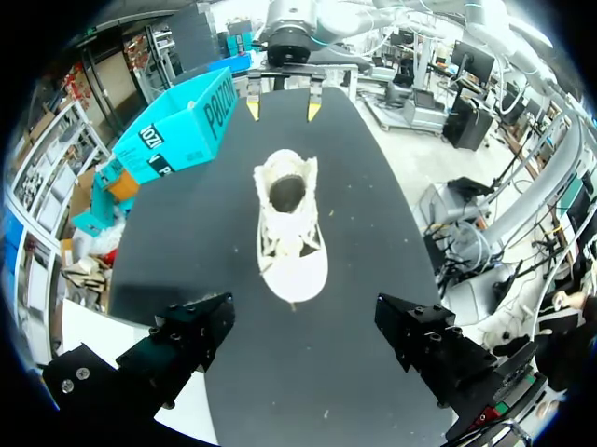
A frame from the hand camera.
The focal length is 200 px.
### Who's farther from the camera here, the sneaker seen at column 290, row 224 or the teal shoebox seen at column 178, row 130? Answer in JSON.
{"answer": "teal shoebox"}

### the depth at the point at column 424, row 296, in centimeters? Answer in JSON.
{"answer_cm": 25.7}

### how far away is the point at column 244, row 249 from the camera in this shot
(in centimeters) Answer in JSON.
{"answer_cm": 31.3}

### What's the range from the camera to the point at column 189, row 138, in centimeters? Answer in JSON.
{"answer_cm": 36.0}

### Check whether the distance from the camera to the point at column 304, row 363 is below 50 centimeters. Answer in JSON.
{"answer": true}

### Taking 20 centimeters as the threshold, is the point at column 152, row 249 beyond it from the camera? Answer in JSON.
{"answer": true}

